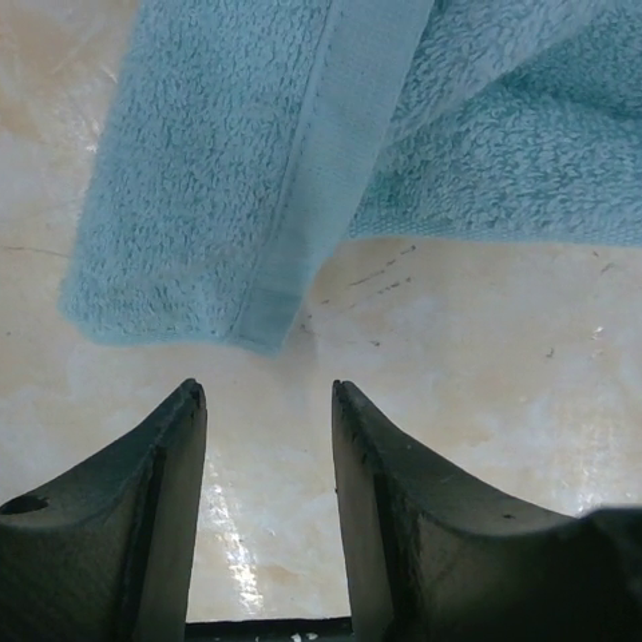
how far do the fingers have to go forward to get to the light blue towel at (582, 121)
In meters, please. 0.029 meters.
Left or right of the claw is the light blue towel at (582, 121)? Right.
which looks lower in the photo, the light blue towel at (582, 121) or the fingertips The fingertips.
